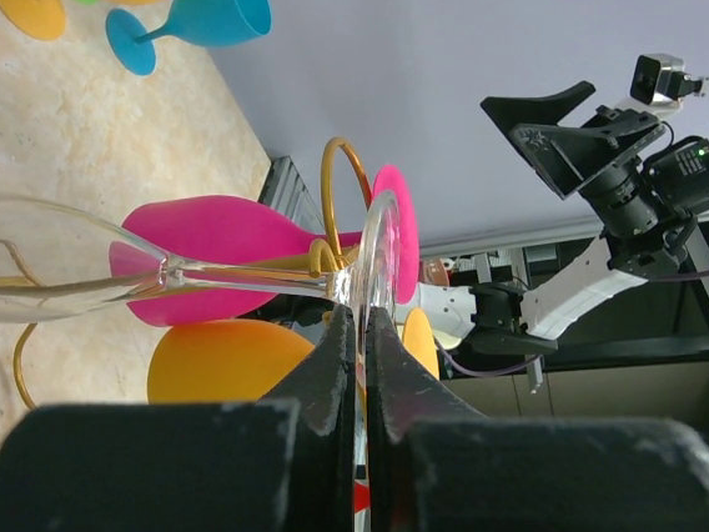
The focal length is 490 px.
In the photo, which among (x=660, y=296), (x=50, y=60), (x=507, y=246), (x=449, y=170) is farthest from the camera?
(x=660, y=296)

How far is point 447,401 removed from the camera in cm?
8.1

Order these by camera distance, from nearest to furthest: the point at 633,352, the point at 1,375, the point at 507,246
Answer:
the point at 1,375
the point at 507,246
the point at 633,352

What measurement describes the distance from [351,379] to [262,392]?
0.686 feet

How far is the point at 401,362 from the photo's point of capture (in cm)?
9.9

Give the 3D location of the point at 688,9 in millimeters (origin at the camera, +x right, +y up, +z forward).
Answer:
(453, 348, 641)

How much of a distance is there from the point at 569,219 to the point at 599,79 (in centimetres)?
29.9

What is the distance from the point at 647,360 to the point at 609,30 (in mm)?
3874

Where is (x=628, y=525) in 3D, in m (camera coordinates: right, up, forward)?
(0.017, -0.016, 0.029)

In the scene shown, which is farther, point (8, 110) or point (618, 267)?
point (618, 267)

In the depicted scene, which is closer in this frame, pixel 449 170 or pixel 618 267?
pixel 618 267

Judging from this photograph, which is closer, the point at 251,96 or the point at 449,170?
the point at 251,96

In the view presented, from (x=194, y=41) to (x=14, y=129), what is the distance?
212mm

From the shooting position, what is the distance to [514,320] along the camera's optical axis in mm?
721

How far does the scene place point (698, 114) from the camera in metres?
0.744

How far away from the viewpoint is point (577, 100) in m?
0.504

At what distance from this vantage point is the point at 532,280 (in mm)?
1158

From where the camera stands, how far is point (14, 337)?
39.8cm

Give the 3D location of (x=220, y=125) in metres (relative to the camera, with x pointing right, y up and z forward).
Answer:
(-0.201, 0.210, 0.726)

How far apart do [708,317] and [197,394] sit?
446.1 cm

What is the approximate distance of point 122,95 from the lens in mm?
547

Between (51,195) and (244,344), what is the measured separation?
0.279 m

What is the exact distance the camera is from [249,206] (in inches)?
11.55
